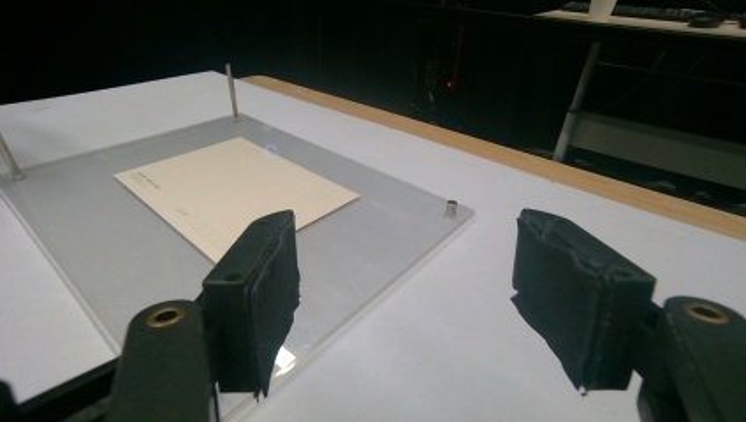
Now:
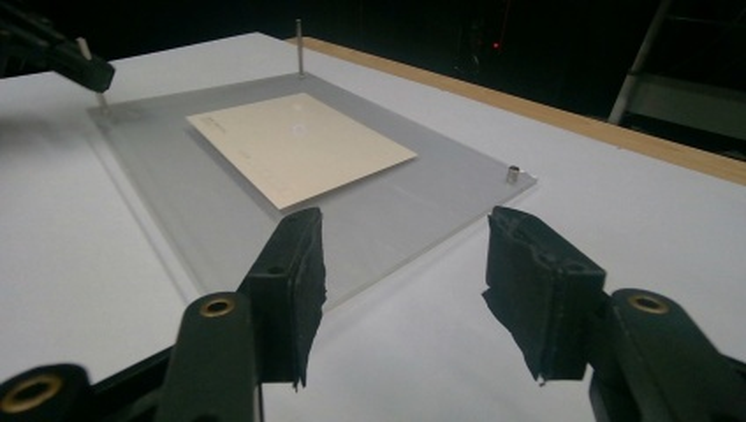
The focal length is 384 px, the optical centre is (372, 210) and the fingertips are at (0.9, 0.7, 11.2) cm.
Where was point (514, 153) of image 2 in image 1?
[455, 189]
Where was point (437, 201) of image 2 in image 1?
[379, 239]
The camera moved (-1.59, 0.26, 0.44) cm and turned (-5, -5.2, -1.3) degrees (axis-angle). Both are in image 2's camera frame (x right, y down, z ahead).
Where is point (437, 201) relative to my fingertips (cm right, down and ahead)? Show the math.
In image 1: (379, 239)
Lens distortion: small
Without the rotation = (379, 239) rotated by (5, 5.2, 1.3) degrees = (414, 206)
Disparity in x = 414 − 437 = -23 px
Pixels from centre = 414 − 372 = 42 px
Depth = (focal length × move right − pixels from centre × move ahead) / disparity = (384 × (-1.59) − 42 × 0.44) / (-23) = (-610.56 − 18.48) / (-23) = -629.04 / (-23) = 27.3 cm
Right of the camera = (x − centre x) × depth / focal length = (437 − 372) × 27.3 / 384 = 4.6 cm
Down from the camera = (y − centre y) × depth / focal length = (201 − 210) × 27.3 / 384 = -0.6 cm
From the fingertips = (right, down, depth) − fingertips = (4.6, -0.6, 27.3) − (0.9, 0.7, 11.2) = (3.7, -1.3, 16.1) cm
Would closing now pinch that exact spot? no
